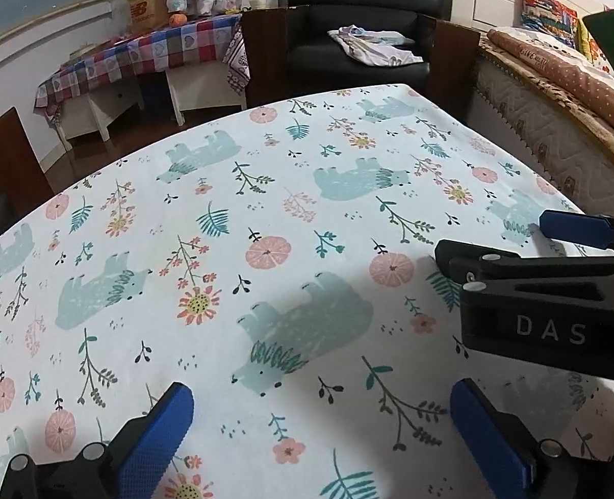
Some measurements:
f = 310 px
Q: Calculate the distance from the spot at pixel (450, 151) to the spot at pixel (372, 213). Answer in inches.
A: 4.4 inches
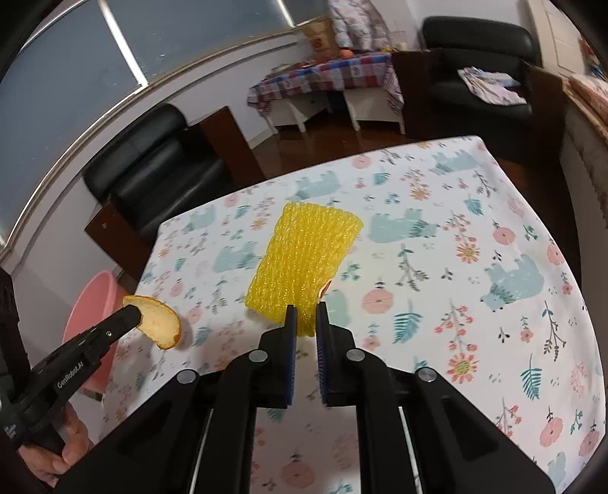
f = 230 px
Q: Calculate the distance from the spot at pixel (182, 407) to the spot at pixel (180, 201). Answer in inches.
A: 43.1 inches
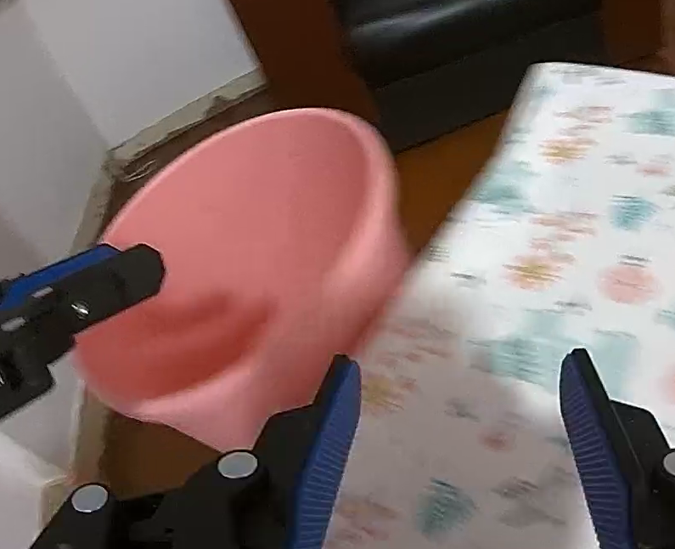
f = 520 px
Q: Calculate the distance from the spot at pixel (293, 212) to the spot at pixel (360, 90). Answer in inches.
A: 27.2 inches
